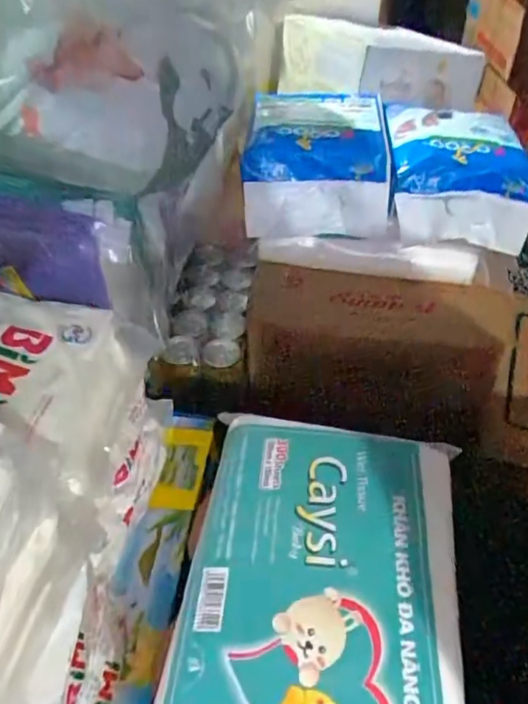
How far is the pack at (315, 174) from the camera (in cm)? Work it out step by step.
Endpoints: (240, 165), (391, 165)
Physical span ≈ 19.7 cm
Apparent span = 391 - 240 = 151 px
Focal length ≈ 550 px
Distance from the camera = focal length · physical span / apparent span = 550 · 19.7 / 151 = 71.8 cm
